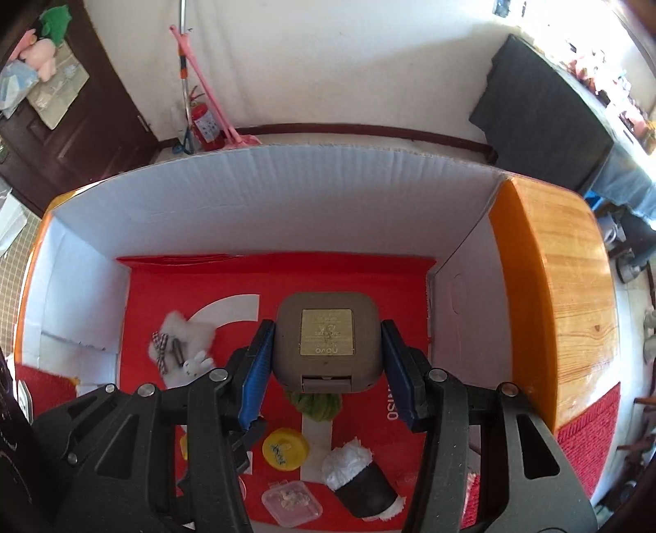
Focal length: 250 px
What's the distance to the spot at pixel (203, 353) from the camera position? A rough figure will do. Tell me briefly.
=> It's 0.17 m away.
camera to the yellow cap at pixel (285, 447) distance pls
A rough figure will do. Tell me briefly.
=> I'd estimate 0.14 m.
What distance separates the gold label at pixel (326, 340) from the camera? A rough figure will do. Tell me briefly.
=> Roughly 0.11 m from the viewpoint.
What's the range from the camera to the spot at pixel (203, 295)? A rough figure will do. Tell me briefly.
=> Around 0.20 m.
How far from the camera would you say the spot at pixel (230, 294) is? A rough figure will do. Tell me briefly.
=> It's about 0.20 m away.
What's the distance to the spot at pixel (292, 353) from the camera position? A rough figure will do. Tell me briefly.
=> Close to 0.10 m.
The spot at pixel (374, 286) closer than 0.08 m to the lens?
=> No.
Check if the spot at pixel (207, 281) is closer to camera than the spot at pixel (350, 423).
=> No.
